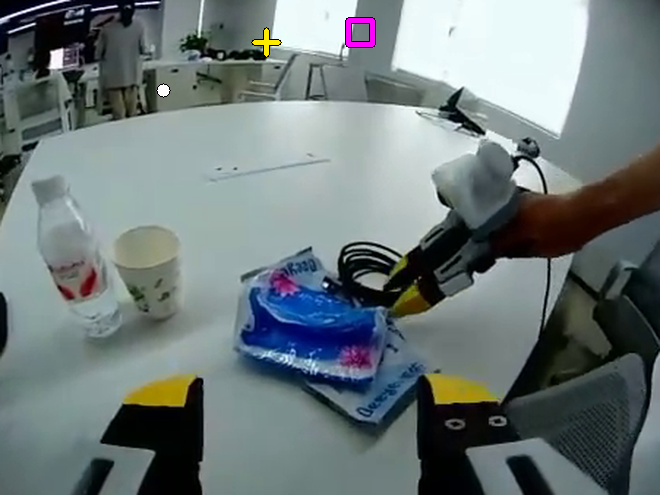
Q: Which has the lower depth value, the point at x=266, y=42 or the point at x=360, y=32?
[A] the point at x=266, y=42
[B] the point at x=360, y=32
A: [B] the point at x=360, y=32
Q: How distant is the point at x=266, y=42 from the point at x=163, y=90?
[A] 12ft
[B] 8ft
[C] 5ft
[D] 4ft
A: [B] 8ft
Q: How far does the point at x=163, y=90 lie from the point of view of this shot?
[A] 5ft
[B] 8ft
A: [B] 8ft
